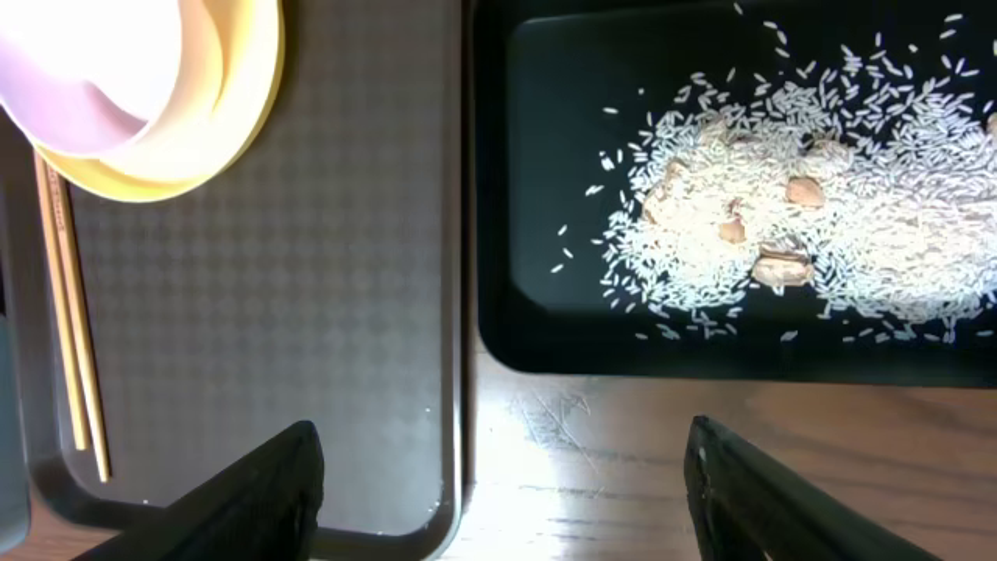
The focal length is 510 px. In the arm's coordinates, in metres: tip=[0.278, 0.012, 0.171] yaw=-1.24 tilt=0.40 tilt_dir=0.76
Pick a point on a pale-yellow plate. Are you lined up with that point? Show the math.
Pale-yellow plate: at (251, 22)
Spot straight below the gripper: (554, 321)
Offset right in the picture ≈ -0.168 m
Offset up in the picture ≈ 0.162 m
Picture right, in the arm's axes = (cos(yaw), sin(yaw)) = (cos(-1.24), sin(-1.24)) = (0.325, -0.946)
Picture up, in the arm's axes = (-sin(yaw), cos(yaw)) = (0.946, 0.325)
Move = offset right * picture right + offset up * picture up = -0.168 * (0.325, -0.946) + 0.162 * (0.946, 0.325) = (0.099, 0.212) m
New position = tip + move = (0.278, 0.012) + (0.099, 0.212) = (0.377, 0.224) m
Length of the move = sqrt(0.099^2 + 0.212^2) = 0.234 m
Lined up (within 0.02 m)? 0.234 >= 0.02, so no
